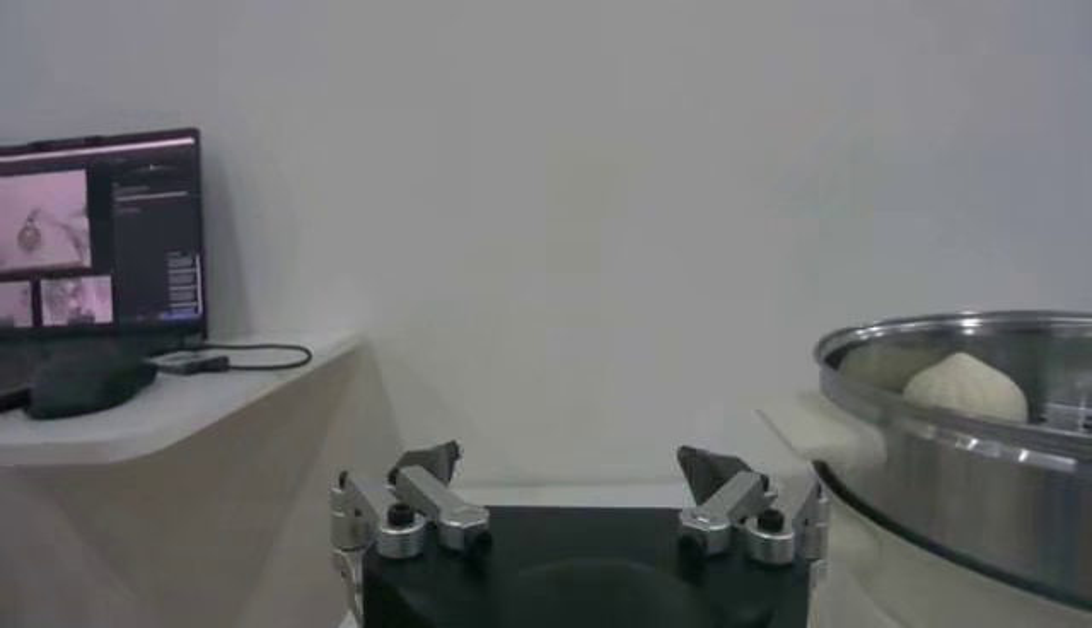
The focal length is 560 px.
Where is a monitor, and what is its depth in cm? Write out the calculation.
Pixel: (99, 195)
Opposite edges: (99, 137), (103, 333)
Apparent size = sqrt((103 - 99)**2 + (333 - 137)**2) = 196 px
Actual size ~ 24.5 cm
Distance = focal length * actual size / apparent size = 560 * 24.5 / 196 = 70.0 cm
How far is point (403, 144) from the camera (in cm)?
67.2
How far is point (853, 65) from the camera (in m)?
0.592
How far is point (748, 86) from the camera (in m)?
0.610
